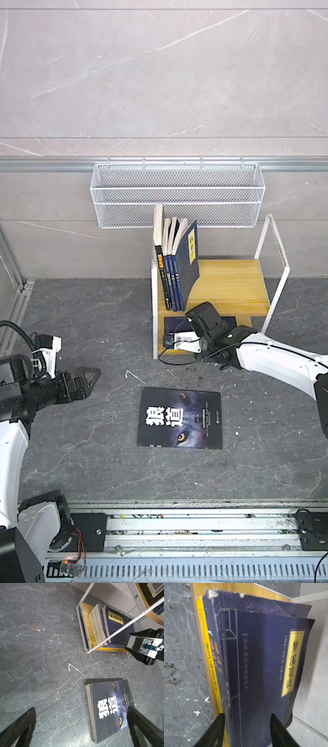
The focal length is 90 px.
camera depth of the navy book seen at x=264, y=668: 10.2 cm.
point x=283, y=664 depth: 12.1 cm.
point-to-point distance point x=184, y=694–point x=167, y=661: 5.0 cm.
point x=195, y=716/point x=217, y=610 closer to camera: Point x=217, y=610.
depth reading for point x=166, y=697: 12.4 cm.
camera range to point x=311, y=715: 37.9 cm.
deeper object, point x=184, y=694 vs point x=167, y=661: Point x=184, y=694.
